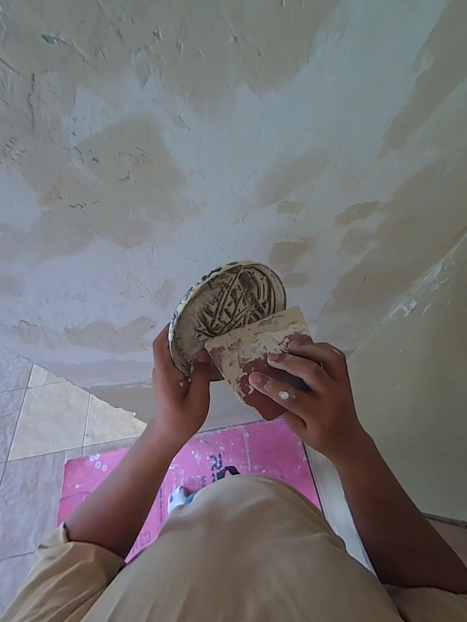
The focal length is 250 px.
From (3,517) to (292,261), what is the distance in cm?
177.4

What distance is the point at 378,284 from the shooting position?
428mm

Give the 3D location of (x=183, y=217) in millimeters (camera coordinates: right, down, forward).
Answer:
(-52, -97, 258)

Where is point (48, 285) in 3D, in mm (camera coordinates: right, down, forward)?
(-224, -31, 302)

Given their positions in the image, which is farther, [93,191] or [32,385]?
[32,385]

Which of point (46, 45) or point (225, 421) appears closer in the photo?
point (46, 45)

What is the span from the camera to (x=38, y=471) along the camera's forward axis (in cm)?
127.7

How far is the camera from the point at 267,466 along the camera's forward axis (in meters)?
1.28

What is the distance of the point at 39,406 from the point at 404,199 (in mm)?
1915

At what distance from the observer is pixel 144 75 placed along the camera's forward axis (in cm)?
16.5

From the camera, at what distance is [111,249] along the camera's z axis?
0.27 m

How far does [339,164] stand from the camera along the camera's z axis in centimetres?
23.7

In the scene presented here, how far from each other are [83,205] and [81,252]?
0.06 metres

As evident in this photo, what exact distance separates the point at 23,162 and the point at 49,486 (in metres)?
1.65

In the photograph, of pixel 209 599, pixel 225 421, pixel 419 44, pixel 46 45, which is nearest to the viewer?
pixel 46 45

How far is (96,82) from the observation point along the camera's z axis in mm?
164

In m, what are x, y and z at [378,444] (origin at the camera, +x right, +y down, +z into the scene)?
(0.373, 0.342, 0.638)

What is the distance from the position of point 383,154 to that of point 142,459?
0.41 m

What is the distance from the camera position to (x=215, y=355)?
27.8cm

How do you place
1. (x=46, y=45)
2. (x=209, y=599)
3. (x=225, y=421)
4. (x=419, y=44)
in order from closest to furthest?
(x=46, y=45), (x=419, y=44), (x=209, y=599), (x=225, y=421)

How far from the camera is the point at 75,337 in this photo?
1.301 ft

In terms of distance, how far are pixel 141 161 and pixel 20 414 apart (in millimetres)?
1819

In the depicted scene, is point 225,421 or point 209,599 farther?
point 225,421
